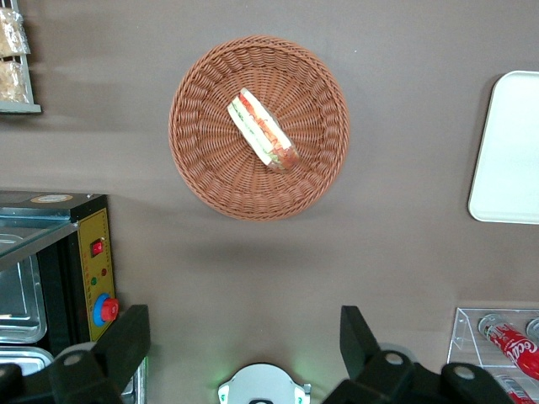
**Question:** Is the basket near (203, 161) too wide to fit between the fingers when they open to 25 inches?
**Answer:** no

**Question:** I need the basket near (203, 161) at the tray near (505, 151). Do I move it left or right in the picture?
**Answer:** right

